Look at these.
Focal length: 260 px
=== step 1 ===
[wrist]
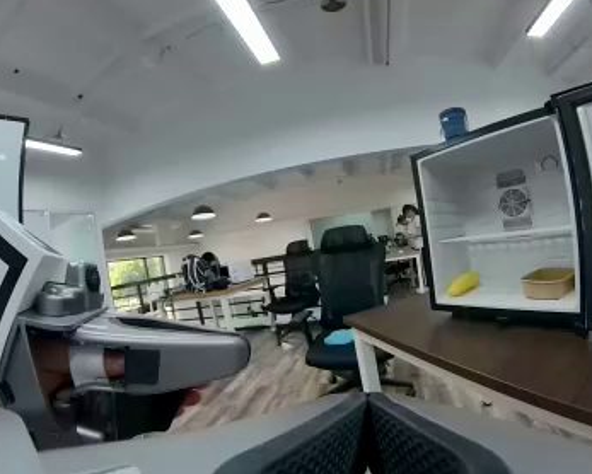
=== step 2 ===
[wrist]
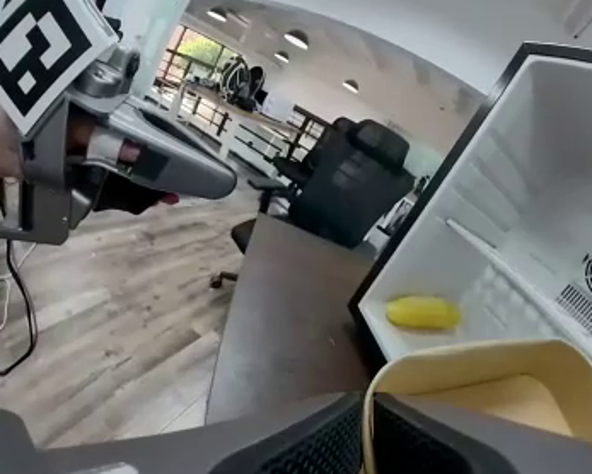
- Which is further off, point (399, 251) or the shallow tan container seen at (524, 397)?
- point (399, 251)
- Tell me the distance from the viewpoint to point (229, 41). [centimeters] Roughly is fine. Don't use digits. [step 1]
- two hundred sixty-four centimetres
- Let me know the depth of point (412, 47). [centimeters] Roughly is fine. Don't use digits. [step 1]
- two hundred seventy centimetres
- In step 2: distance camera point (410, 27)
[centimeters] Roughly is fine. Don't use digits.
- two hundred sixteen centimetres
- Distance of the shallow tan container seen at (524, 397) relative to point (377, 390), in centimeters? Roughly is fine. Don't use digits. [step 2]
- eleven centimetres
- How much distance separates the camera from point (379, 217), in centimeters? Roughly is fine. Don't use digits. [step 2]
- one hundred twenty-nine centimetres
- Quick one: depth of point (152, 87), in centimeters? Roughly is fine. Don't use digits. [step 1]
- three hundred twenty-seven centimetres
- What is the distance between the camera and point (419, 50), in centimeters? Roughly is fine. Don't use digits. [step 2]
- two hundred eighteen centimetres
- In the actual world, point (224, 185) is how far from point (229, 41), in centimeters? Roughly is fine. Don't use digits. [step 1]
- one hundred eighty-three centimetres
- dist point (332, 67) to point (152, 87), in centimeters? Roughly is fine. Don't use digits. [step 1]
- two hundred forty-three centimetres
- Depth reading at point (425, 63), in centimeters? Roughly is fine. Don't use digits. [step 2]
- two hundred twenty-four centimetres
